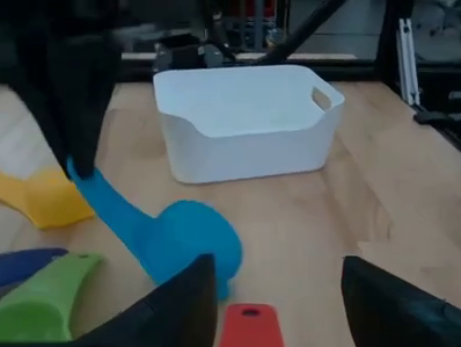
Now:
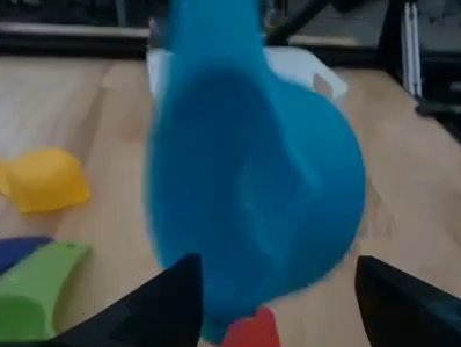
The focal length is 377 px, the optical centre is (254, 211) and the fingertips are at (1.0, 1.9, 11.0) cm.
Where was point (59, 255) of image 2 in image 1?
[73, 265]
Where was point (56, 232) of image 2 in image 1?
[70, 244]
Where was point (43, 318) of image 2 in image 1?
[60, 321]
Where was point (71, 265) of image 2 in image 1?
[84, 273]
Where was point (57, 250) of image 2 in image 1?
[70, 260]
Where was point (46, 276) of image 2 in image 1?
[62, 284]
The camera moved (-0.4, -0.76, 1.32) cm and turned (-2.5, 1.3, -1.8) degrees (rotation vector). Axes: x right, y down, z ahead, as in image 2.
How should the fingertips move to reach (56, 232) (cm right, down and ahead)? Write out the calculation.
In image 1: (70, 244)
Lens distortion: small
Without the rotation = (70, 244) rotated by (2.5, -1.3, 1.8) degrees = (59, 222)
Shift in y = 222 - 232 = -10 px
Pixels from centre = 222 - 211 = 11 px
Depth = (focal length × move down - pixels from centre × move ahead) / shift = (377 × (-0.76) - 11 × 1.32) / (-10) = (-286.52 - 14.52) / (-10) = -301.04 / (-10) = 30.1 cm
Right of the camera = (x - centre x) × depth / focal length = (56 - 254) × 30.1 / 377 = -15.8 cm
Down from the camera = (y - centre y) × depth / focal length = (232 - 211) × 30.1 / 377 = 1.7 cm
From the fingertips = (right, down, depth) - fingertips = (-15.8, 1.7, 30.1) - (1.0, 1.9, 11.0) = (-16.8, -0.2, 19.1) cm
Between the fingers? no
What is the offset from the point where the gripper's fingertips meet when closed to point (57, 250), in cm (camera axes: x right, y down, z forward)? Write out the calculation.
In image 1: (70, 260)
Lens distortion: small
Without the rotation = (70, 260) rotated by (2.5, -1.3, 1.8) degrees = (59, 238)
Shift in y = 238 - 250 = -12 px
Pixels from centre = 238 - 211 = 27 px
Depth = (focal length × move down - pixels from centre × move ahead) / shift = (377 × (-0.76) - 27 × 1.32) / (-12) = (-286.52 - 35.64) / (-12) = -322.16 / (-12) = 26.8 cm
Right of the camera = (x - centre x) × depth / focal length = (57 - 254) × 26.8 / 377 = -14.0 cm
Down from the camera = (y - centre y) × depth / focal length = (250 - 211) × 26.8 / 377 = 2.8 cm
From the fingertips = (right, down, depth) - fingertips = (-14.0, 2.8, 26.8) - (1.0, 1.9, 11.0) = (-15.0, 0.9, 15.8) cm
Between the fingers? no
